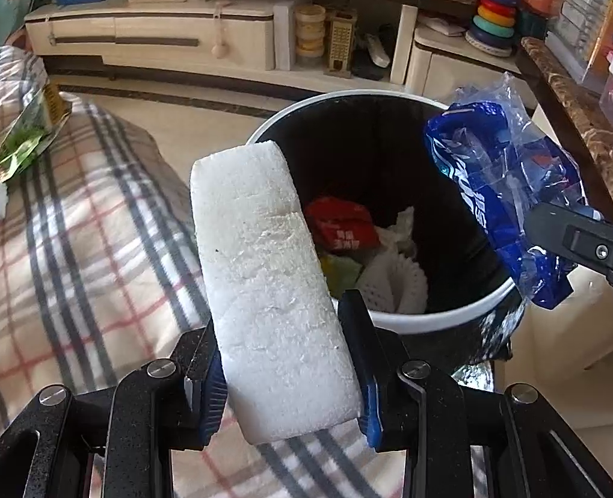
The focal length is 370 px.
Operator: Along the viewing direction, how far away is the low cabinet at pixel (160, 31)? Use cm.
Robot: 96.9
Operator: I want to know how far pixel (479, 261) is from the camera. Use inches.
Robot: 10.0
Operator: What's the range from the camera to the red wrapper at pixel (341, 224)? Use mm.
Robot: 310
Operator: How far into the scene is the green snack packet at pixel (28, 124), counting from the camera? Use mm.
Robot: 247
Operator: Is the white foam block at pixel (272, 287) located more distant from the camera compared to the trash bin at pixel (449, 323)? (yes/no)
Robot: No
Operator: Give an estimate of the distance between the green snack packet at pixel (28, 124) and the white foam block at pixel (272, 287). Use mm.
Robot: 310
